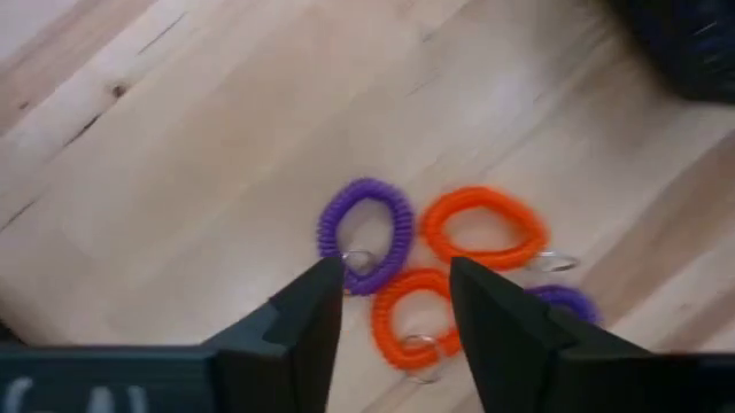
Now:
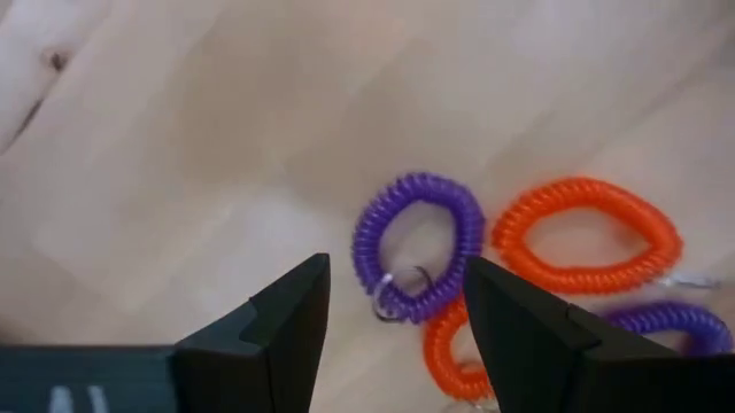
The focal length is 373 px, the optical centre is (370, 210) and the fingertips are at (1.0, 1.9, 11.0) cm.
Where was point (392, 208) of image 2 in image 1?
[346, 203]
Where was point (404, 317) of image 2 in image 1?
[355, 291]
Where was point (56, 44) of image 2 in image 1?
[121, 79]
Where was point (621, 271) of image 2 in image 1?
[511, 254]
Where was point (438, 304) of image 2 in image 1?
[380, 281]
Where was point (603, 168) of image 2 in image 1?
[494, 181]
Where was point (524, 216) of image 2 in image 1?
[441, 213]
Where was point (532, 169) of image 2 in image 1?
[445, 180]
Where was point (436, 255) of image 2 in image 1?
[379, 240]
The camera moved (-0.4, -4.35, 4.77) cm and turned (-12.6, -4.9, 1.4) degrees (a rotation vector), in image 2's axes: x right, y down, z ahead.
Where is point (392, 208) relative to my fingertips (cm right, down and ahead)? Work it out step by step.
Same point in image 1: (346, 203)
Lens distortion: small
Without the rotation = (346, 203) rotated by (12.6, 4.9, -1.4) degrees = (377, 120)
Parallax in y = 120 - 208 = -88 px
Pixels from centre = 120 - 210 = -90 px
Depth = (focal length × move down - pixels from centre × move ahead) / parallax = (373 × (-4.35) - (-90) × 4.77) / (-88) = (-1622.55 - (-429.3)) / (-88) = -1193.25 / (-88) = 13.6 cm
Right of the camera = (x - centre x) × depth / focal length = (392 - 370) × 13.6 / 373 = 0.8 cm
Down from the camera = (y - centre y) × depth / focal length = (208 - 210) × 13.6 / 373 = -0.1 cm
From the fingertips = (right, down, depth) - fingertips = (0.8, -0.1, 13.6) - (1.0, 1.9, 11.0) = (-0.2, -2.0, 2.6) cm
Would closing now pinch that exact spot? no
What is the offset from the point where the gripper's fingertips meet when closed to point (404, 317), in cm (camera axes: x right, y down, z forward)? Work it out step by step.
Same point in image 1: (355, 291)
Lens distortion: small
Without the rotation = (355, 291) rotated by (12.6, 4.9, -1.4) degrees = (388, 208)
Parallax in y = 208 - 317 = -109 px
Pixels from centre = 208 - 210 = -2 px
Depth = (focal length × move down - pixels from centre × move ahead) / parallax = (373 × (-4.35) - (-2) × 4.77) / (-109) = (-1622.55 - (-9.54)) / (-109) = -1613.01 / (-109) = 14.8 cm
Right of the camera = (x - centre x) × depth / focal length = (404 - 370) × 14.8 / 373 = 1.3 cm
Down from the camera = (y - centre y) × depth / focal length = (317 - 210) × 14.8 / 373 = 4.2 cm
From the fingertips = (right, down, depth) - fingertips = (1.3, 4.2, 14.8) - (1.0, 1.9, 11.0) = (0.3, 2.3, 3.8) cm
Would closing now pinch that exact spot? no
